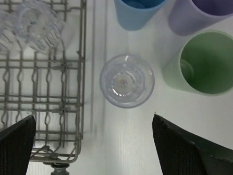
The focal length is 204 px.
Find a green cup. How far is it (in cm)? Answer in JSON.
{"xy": [206, 62], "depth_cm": 33.6}
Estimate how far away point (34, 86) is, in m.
0.405
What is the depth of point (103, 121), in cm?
39.8
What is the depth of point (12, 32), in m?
0.354
